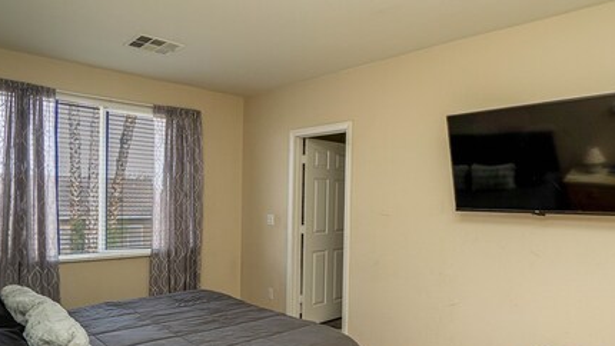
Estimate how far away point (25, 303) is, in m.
2.307
